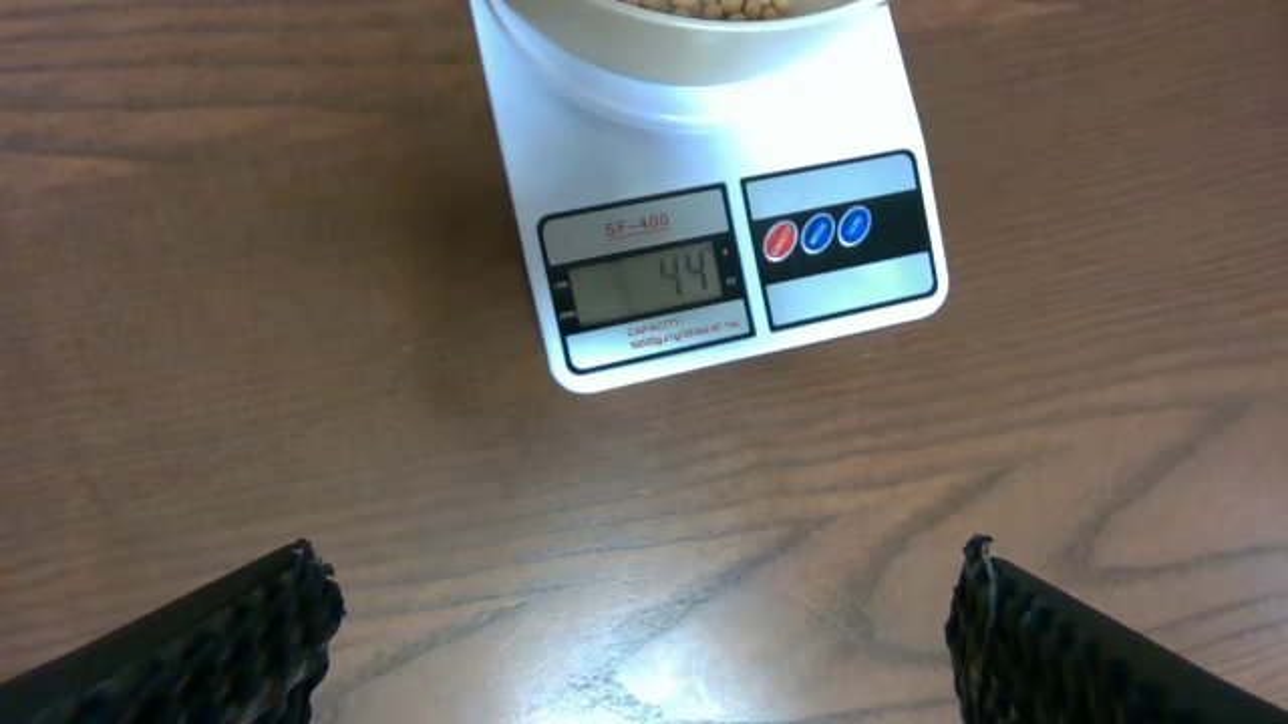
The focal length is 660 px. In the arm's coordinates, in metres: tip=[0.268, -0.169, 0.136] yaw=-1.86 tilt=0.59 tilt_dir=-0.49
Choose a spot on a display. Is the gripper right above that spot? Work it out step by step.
Display: at (636, 284)
Where the gripper would land: (592, 501)
Gap right in the picture ≈ 0.013 m
Gap up in the picture ≈ 0.076 m
Picture right, in the arm's axes = (cos(yaw), sin(yaw)) = (cos(-1.86), sin(-1.86)) = (-0.285, -0.958)
Picture up, in the arm's axes = (-sin(yaw), cos(yaw)) = (0.958, -0.285)
Move = gap right * picture right + gap up * picture up = 0.013 * (-0.285, -0.958) + 0.076 * (0.958, -0.285) = (0.069, -0.034) m
Target = tip + move = (0.268, -0.169) + (0.069, -0.034) = (0.337, -0.203) m
Length of the move = sqrt(0.069^2 + (-0.034)^2) = 0.077 m
Lined up (within 0.02 m)? 0.077 >= 0.02, so no
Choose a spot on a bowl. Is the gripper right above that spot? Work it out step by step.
Bowl: at (665, 49)
Where the gripper would land: (592, 501)
Gap right in the picture ≈ 0.011 m
Gap up in the picture ≈ 0.121 m
Picture right, in the arm's axes = (cos(yaw), sin(yaw)) = (cos(-1.86), sin(-1.86)) = (-0.285, -0.958)
Picture up, in the arm's axes = (-sin(yaw), cos(yaw)) = (0.958, -0.285)
Move = gap right * picture right + gap up * picture up = 0.011 * (-0.285, -0.958) + 0.121 * (0.958, -0.285) = (0.113, -0.045) m
Target = tip + move = (0.268, -0.169) + (0.113, -0.045) = (0.381, -0.214) m
Length of the move = sqrt(0.113^2 + (-0.045)^2) = 0.122 m
Lined up (within 0.02 m)? 0.122 >= 0.02, so no
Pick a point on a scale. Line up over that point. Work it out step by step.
Scale: at (727, 214)
Where the gripper would land: (592, 501)
Gap right in the picture ≈ 0.044 m
Gap up in the picture ≈ 0.102 m
Picture right, in the arm's axes = (cos(yaw), sin(yaw)) = (cos(-1.86), sin(-1.86)) = (-0.285, -0.958)
Picture up, in the arm's axes = (-sin(yaw), cos(yaw)) = (0.958, -0.285)
Move = gap right * picture right + gap up * picture up = 0.044 * (-0.285, -0.958) + 0.102 * (0.958, -0.285) = (0.085, -0.071) m
Target = tip + move = (0.268, -0.169) + (0.085, -0.071) = (0.353, -0.240) m
Length of the move = sqrt(0.085^2 + (-0.071)^2) = 0.111 m
Lined up to begin with (within 0.02 m)? 0.111 >= 0.02, so no
